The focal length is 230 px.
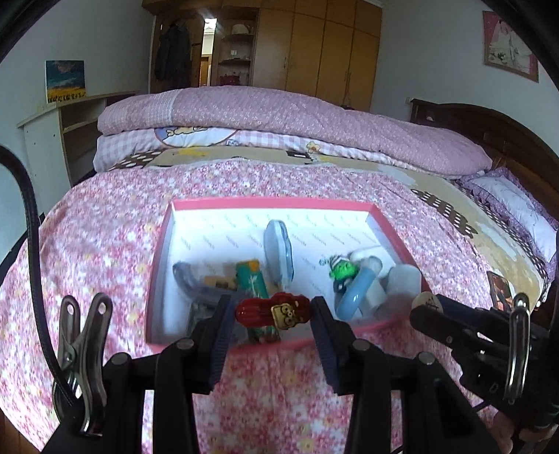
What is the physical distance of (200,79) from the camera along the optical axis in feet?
7.815

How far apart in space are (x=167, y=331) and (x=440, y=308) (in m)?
0.227

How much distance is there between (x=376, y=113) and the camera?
8.206ft

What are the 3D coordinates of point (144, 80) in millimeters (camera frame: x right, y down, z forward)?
(-1807, -2076, 2215)

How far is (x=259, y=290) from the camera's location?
188 millimetres

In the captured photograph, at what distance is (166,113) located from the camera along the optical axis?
0.586 meters

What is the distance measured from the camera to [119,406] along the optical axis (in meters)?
0.037

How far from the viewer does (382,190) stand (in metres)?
0.519

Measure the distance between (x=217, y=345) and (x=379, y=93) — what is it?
10.539 feet

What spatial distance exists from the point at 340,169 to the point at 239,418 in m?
0.557

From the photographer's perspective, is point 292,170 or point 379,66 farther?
point 379,66

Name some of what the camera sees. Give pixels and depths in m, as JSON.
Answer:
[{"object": "pink box", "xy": [158, 264], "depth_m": 0.188}, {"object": "red toy", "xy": [265, 312], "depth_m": 0.111}]

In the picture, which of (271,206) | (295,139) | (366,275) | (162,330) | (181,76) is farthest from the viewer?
(181,76)

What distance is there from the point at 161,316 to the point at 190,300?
3.2cm

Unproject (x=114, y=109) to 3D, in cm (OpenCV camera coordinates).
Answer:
(-56.7, -42.8, 55.3)

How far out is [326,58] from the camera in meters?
2.240

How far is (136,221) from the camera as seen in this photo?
0.815 ft

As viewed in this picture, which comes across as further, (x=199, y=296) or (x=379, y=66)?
(x=379, y=66)
